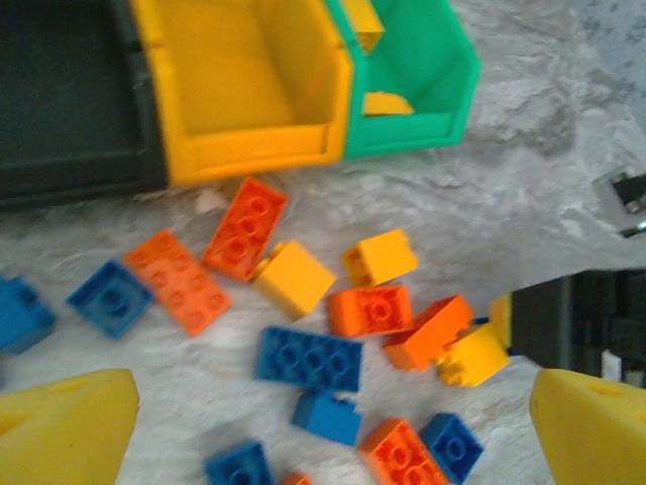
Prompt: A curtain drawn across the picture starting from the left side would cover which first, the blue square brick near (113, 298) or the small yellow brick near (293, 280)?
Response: the blue square brick

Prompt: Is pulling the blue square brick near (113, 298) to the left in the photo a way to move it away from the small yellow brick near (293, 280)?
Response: yes

